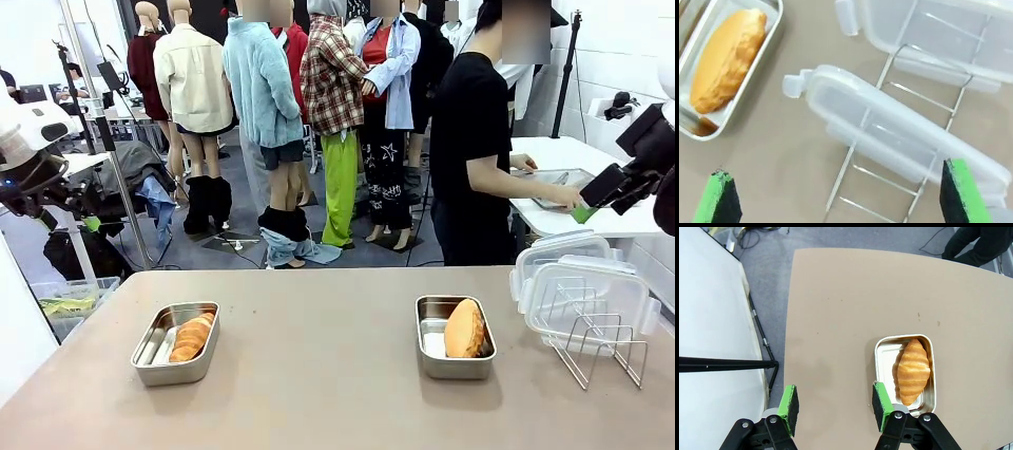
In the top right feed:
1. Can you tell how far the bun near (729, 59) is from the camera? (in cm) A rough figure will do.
approximately 40 cm
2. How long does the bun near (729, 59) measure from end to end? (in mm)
approximately 141 mm
